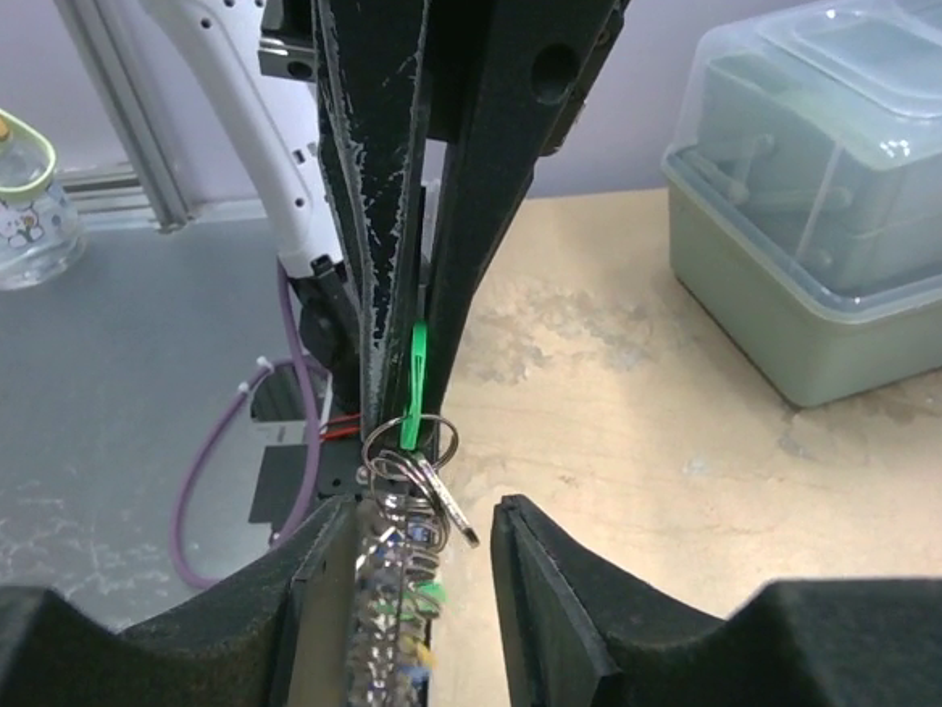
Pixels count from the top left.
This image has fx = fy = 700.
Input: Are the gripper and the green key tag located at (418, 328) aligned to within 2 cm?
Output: no
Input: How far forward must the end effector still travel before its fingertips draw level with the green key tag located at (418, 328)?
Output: 1.9 cm
